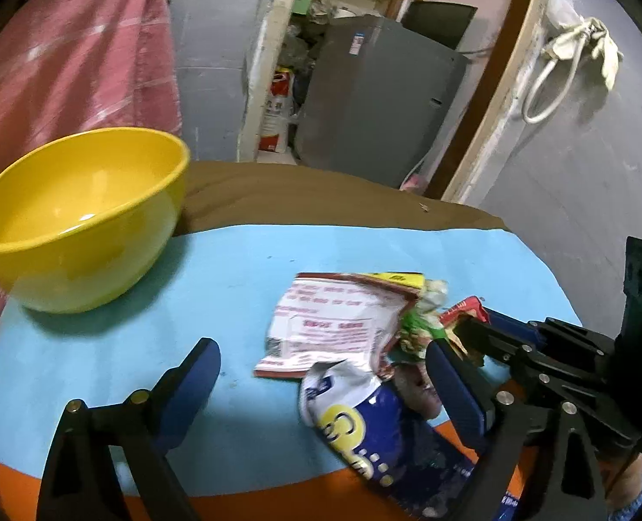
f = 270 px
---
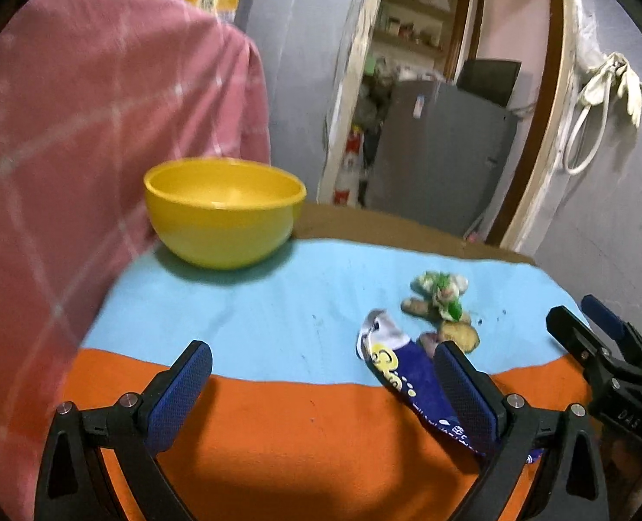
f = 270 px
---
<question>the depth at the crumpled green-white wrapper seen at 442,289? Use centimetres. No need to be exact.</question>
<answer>Relative to the camera, the crumpled green-white wrapper seen at 442,289 sits at a depth of 20 centimeters.</answer>
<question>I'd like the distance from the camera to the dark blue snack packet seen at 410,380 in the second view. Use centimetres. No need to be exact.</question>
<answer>The camera depth at the dark blue snack packet seen at 410,380 in the second view is 14 centimeters.</answer>
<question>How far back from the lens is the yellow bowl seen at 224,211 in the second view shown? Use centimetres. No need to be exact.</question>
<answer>Along the camera's viewing axis, the yellow bowl seen at 224,211 in the second view shown is 16 centimeters out.</answer>
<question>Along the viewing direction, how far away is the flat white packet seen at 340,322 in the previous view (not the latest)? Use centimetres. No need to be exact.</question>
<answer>The distance between the lens and the flat white packet seen at 340,322 in the previous view (not the latest) is 11 centimeters.</answer>
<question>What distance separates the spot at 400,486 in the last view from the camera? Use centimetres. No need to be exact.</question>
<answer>The distance between the camera and the spot at 400,486 in the last view comes out to 9 centimeters.</answer>
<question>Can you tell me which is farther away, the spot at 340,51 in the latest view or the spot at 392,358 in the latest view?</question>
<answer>Seen from the camera, of the spot at 340,51 in the latest view and the spot at 392,358 in the latest view the further one is the spot at 340,51 in the latest view.</answer>
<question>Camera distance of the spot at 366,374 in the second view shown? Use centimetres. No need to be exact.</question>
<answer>Looking through the camera, the spot at 366,374 in the second view shown is about 15 centimeters away.</answer>
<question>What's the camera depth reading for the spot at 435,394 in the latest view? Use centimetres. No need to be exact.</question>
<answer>The range from the camera to the spot at 435,394 in the latest view is 13 centimeters.</answer>
